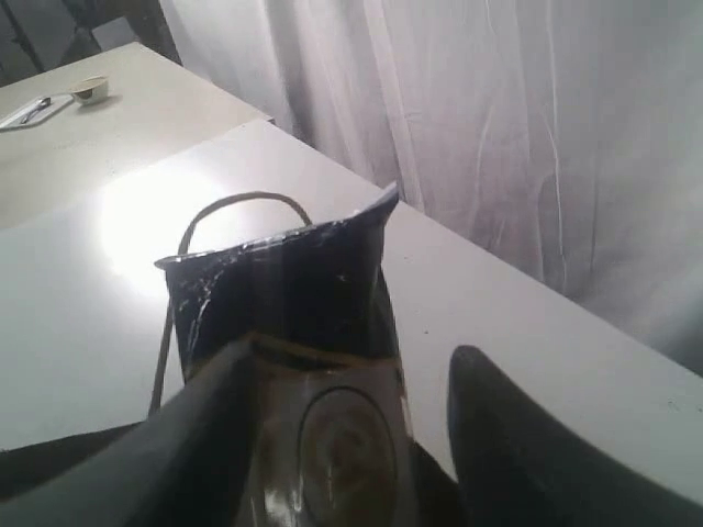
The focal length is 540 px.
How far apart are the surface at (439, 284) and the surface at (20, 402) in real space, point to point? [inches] Around 20.3 in
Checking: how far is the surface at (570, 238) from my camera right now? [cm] Around 69.5 cm
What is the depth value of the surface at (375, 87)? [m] Around 0.978 m
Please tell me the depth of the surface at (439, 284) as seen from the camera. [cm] Around 62.0 cm
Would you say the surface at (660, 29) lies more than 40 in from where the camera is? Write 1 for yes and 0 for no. 0
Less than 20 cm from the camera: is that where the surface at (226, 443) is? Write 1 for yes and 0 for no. 1
